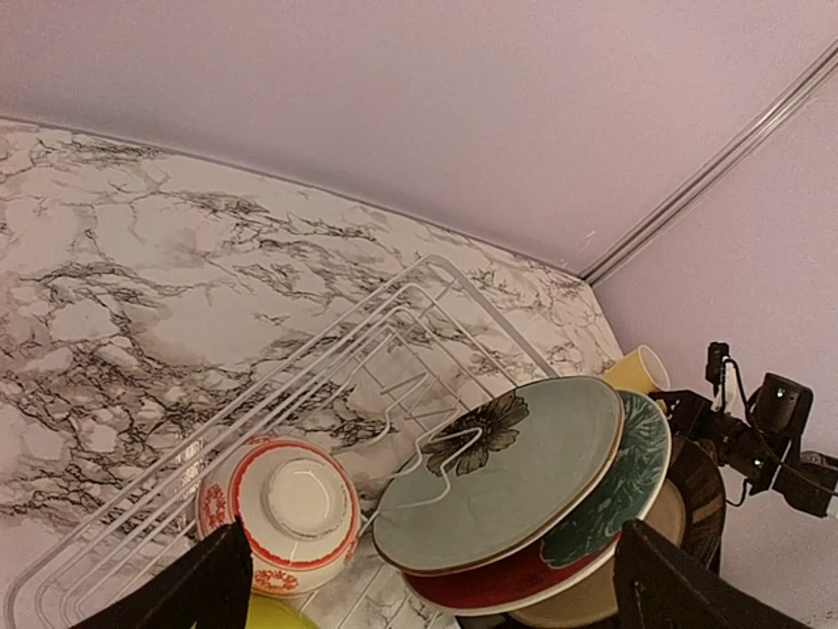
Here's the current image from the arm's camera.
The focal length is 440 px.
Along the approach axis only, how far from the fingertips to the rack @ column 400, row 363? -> 33.4 centimetres
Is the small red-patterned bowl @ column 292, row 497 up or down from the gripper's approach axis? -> down
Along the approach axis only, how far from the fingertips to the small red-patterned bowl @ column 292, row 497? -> 10.3 centimetres
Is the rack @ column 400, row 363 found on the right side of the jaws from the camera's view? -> no
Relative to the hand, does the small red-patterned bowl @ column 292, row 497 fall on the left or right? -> left
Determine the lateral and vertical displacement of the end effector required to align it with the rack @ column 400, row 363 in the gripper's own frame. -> 3.0 centimetres left / 14.0 centimetres down
